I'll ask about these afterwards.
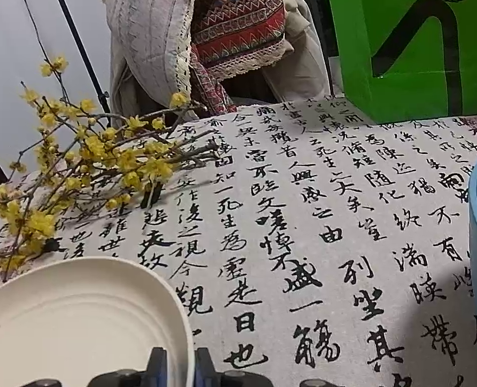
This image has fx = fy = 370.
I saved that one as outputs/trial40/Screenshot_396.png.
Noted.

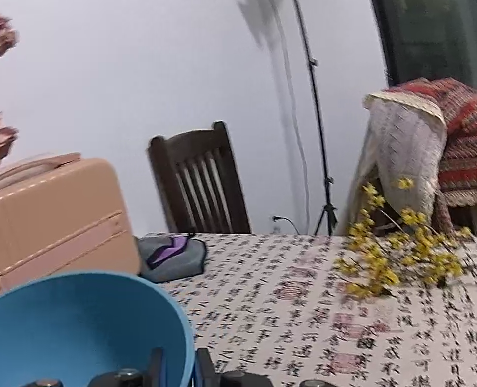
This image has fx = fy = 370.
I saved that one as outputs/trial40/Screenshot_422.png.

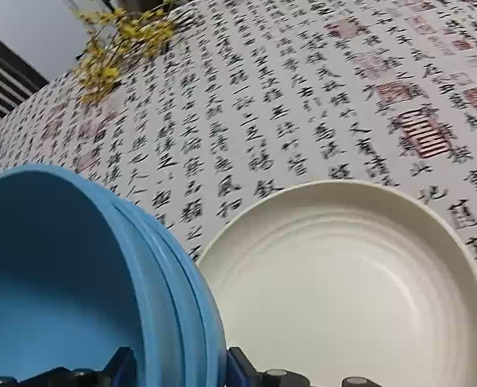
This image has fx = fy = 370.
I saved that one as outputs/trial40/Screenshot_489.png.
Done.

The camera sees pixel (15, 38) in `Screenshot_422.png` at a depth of 0.446m.
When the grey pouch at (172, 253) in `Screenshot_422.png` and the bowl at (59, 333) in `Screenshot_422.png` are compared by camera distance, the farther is the grey pouch.
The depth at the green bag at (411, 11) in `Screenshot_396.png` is 0.310m.
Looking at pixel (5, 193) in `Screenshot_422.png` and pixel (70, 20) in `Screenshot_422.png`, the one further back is pixel (70, 20) in `Screenshot_422.png`.
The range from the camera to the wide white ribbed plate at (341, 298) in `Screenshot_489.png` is 0.239m.
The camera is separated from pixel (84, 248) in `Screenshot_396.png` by 0.282m.
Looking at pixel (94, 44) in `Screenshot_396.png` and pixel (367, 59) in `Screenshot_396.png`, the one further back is pixel (94, 44) in `Screenshot_396.png`.
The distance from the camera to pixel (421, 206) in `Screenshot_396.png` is 0.246m.
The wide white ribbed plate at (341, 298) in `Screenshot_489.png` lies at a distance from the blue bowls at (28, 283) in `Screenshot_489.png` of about 0.195m.
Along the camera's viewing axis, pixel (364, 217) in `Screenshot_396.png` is 0.247m out.
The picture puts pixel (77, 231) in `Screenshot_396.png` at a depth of 0.308m.
